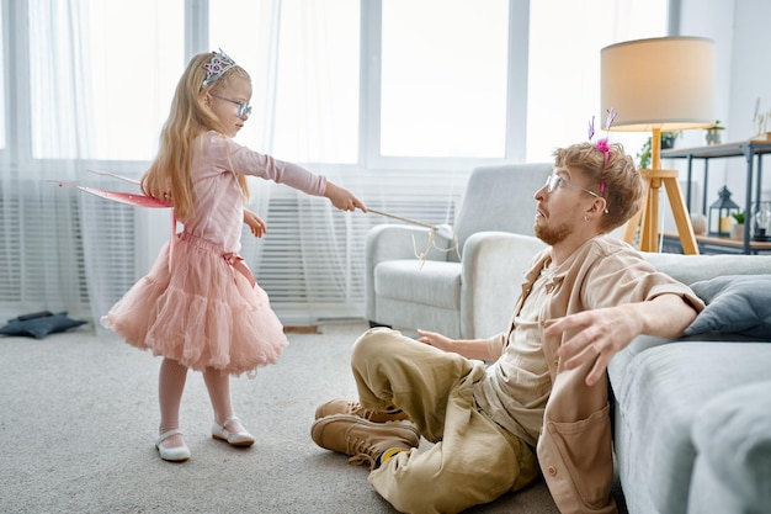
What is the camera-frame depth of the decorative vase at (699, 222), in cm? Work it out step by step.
Edge pixels: (698, 213), (698, 234)
Actual span across the view ≈ 10.8 cm
Span in pixels = 234 - 213 = 21 px
Focal length ≈ 740 px
Depth = focal length · actual span / span in pixels = 740 · 10.8 / 21 = 380.6 cm
